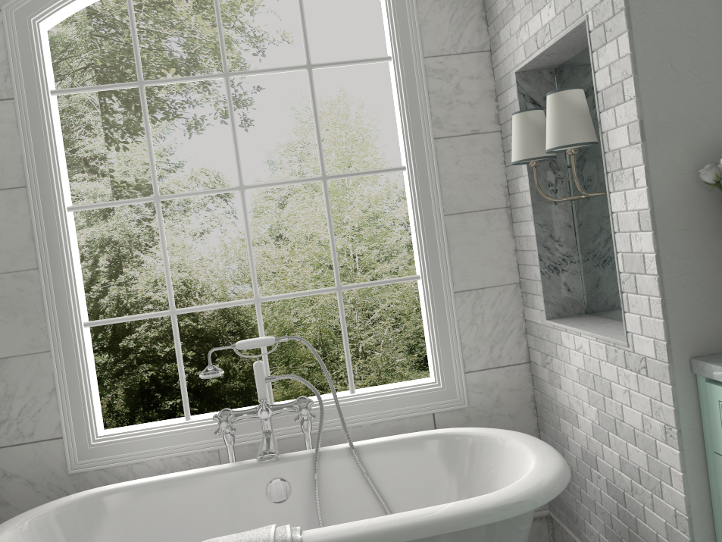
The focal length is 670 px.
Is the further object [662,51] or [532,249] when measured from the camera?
[532,249]

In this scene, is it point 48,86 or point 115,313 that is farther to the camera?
point 115,313

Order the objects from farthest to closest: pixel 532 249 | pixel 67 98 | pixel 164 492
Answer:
pixel 67 98, pixel 532 249, pixel 164 492

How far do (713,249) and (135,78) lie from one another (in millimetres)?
7265

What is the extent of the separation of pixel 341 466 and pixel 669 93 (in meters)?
1.89

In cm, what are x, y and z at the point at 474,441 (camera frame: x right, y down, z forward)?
(47, 71, 282)

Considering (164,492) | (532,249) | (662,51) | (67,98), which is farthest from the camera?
(67,98)

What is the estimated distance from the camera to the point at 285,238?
8134 mm

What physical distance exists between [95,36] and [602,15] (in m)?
7.16

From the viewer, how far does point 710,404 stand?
1972 millimetres

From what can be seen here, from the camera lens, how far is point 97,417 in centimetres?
305

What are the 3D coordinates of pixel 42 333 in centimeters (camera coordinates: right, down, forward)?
(-140, 28, 297)

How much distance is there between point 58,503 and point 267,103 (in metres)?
6.14

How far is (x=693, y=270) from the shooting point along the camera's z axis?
2.02 m

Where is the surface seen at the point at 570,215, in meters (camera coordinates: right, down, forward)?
(0.92, -0.24, 2.93)

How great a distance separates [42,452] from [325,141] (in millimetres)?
5764

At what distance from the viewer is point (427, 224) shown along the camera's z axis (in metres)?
3.15

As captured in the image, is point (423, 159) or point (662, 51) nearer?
point (662, 51)

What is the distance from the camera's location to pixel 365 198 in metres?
8.23

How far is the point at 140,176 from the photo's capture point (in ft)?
26.0

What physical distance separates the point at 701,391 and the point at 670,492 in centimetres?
35

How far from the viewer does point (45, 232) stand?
9.69ft

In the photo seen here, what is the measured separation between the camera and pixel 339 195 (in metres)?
8.19
